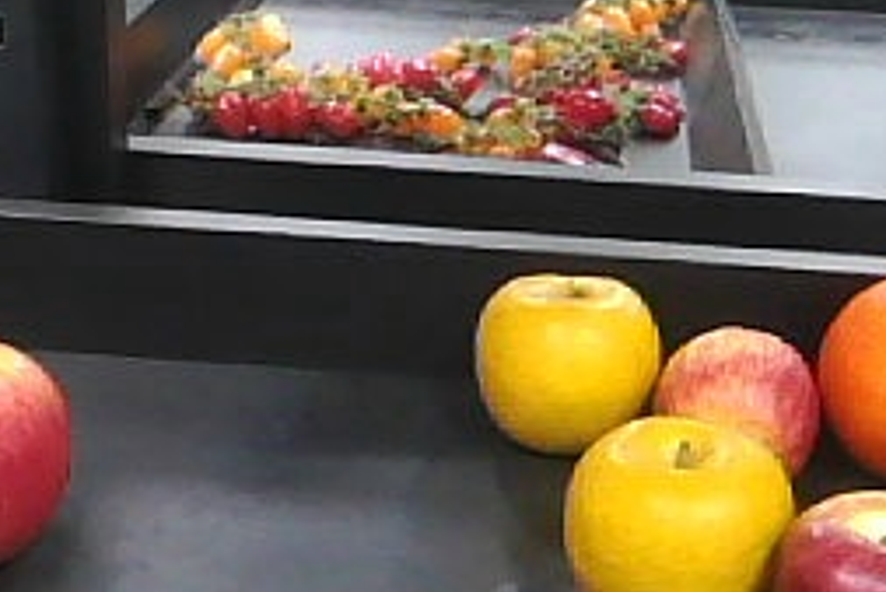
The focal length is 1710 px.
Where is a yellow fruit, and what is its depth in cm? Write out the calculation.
Position in the image: (677, 506)
Endpoints: (569, 496), (771, 563)
Span in pixels = sqrt((771 - 569)**2 + (563 - 496)**2) = 213 px
Actual span ~ 7.6 cm
Distance from the camera = focal length * actual span / span in pixels = 1710 * 7.6 / 213 = 61.0 cm
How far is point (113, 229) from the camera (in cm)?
81.8
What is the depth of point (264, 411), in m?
0.793
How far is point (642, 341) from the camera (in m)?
0.749
